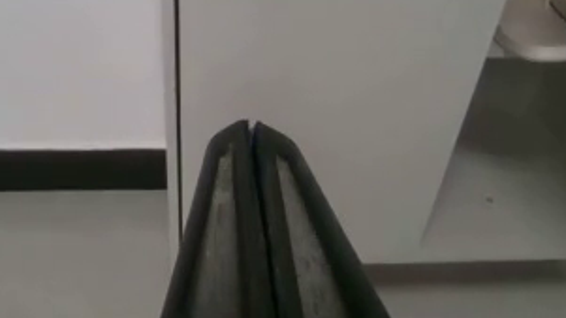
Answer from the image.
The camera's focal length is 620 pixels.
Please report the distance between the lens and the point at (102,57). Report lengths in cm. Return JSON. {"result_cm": 74.1}
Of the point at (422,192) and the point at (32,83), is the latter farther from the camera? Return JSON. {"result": true}
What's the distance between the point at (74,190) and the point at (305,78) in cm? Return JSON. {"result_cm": 50.6}
